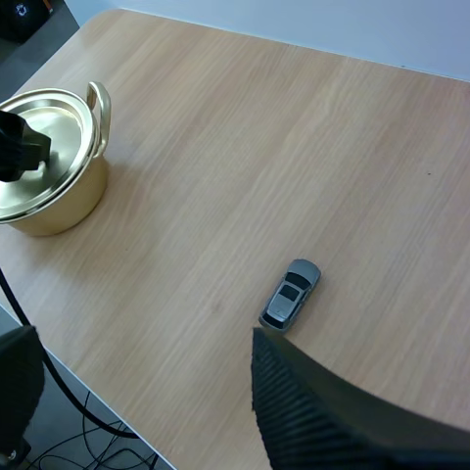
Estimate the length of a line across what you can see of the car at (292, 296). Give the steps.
True span ~ 2.4 cm
Edges: (277, 288), (303, 303)
Span in pixels = sqrt((303 - 277)**2 + (303 - 288)**2) = 30 px
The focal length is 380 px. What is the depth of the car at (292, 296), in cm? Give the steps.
Depth = focal length * true span / span in pixels = 380 * 2.4 / 30 = 30.4 cm
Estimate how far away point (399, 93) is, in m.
0.392
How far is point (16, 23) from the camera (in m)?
2.071
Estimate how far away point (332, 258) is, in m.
0.331
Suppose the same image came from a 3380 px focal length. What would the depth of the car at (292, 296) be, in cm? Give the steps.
Depth = focal length * true span / span in pixels = 3380 * 2.4 / 30 = 270.4 cm
